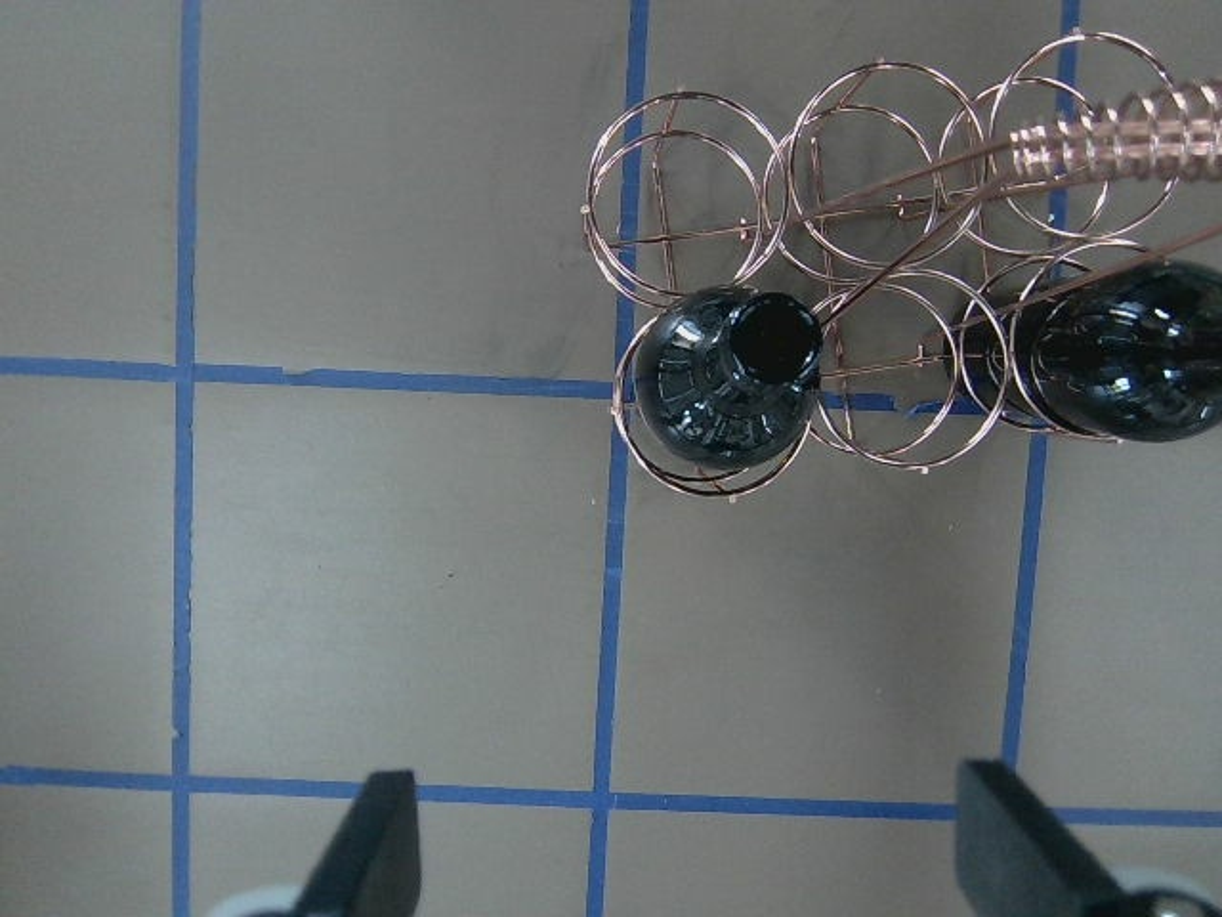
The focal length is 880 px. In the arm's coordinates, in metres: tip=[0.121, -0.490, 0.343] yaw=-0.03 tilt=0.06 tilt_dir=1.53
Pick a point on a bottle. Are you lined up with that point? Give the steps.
Bottle: at (728, 363)
Spot straight below the gripper: (639, 543)
Offset right in the picture ≈ 0.021 m
Offset up in the picture ≈ 0.082 m
Picture right, in the arm's axes = (cos(yaw), sin(yaw)) = (cos(-0.03), sin(-0.03)) = (1.000, -0.030)
Picture up, in the arm's axes = (-sin(yaw), cos(yaw)) = (0.030, 1.000)
Move = offset right × picture right + offset up × picture up = 0.021 × (1.000, -0.030) + 0.082 × (0.030, 1.000) = (0.023, 0.081) m
Target = tip + move = (0.121, -0.490) + (0.023, 0.081) = (0.144, -0.409) m
Length of the move = √(0.023² + 0.081²) = 0.084 m
Lined up (within 0.02 m)? 0.084 ≥ 0.02, so no
